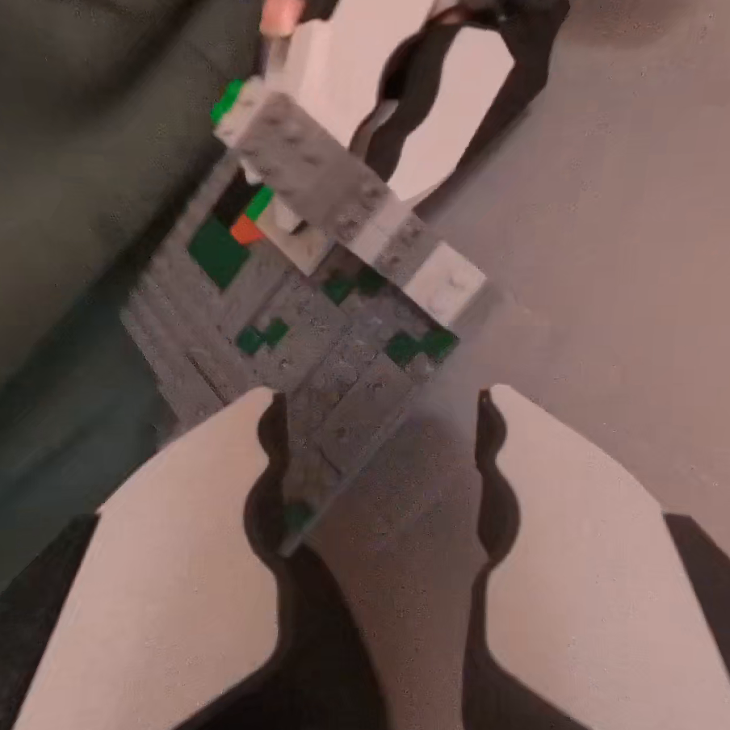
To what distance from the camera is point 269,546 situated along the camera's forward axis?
0.318 ft

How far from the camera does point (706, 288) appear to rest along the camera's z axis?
0.218 meters

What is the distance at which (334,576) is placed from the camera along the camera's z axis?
0.253 m

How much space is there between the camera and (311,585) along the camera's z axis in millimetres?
245

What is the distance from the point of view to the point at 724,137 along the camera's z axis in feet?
0.754

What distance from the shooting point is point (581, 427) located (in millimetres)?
224

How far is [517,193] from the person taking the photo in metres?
0.261

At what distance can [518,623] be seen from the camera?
73 millimetres
